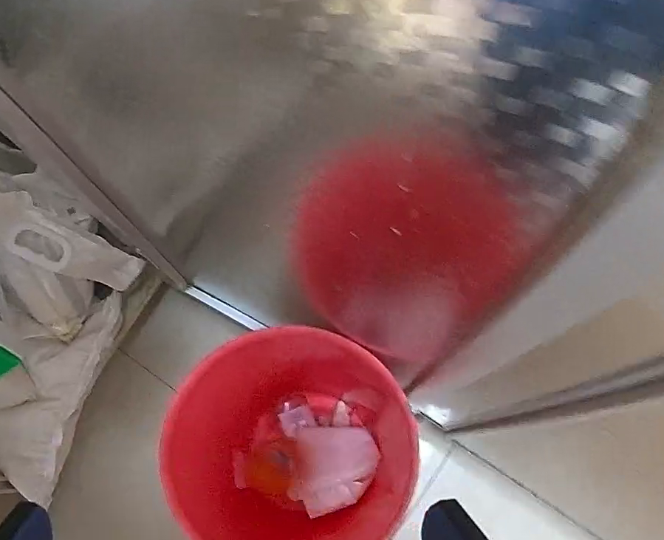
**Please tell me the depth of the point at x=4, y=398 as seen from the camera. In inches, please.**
The point at x=4, y=398 sits about 15.4 in away.

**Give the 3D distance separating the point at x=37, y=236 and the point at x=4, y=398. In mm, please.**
Around 197 mm, point to point.

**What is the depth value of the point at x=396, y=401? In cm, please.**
Close to 34.7 cm.

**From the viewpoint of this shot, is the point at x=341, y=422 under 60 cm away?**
yes

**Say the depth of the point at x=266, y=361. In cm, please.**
Somewhere near 39.7 cm.

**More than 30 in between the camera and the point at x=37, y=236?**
no

